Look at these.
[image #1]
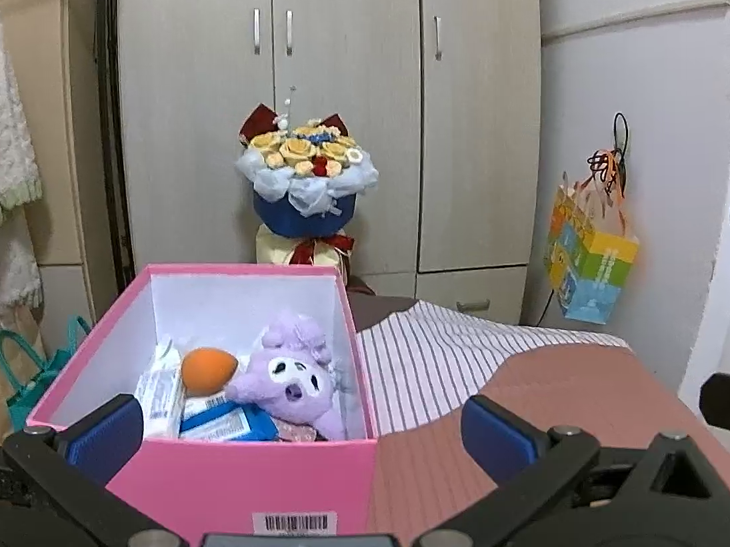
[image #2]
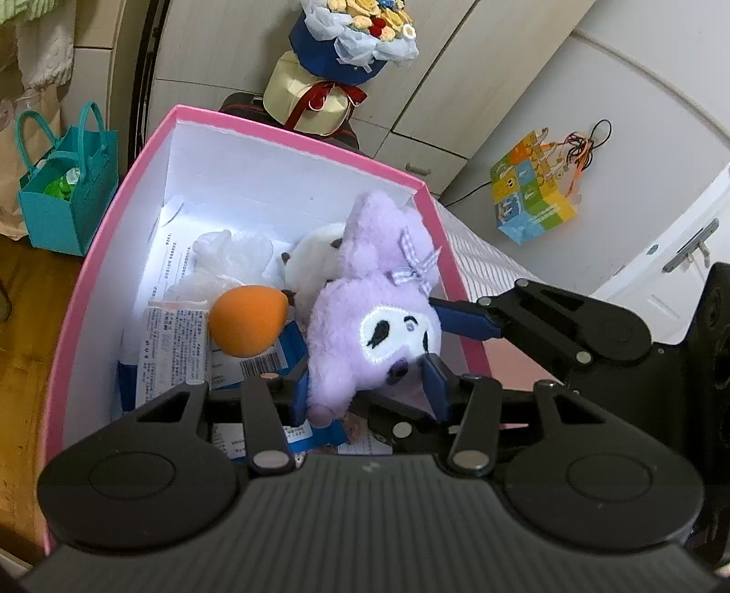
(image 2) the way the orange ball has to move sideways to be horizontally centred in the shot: right.
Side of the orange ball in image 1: left.
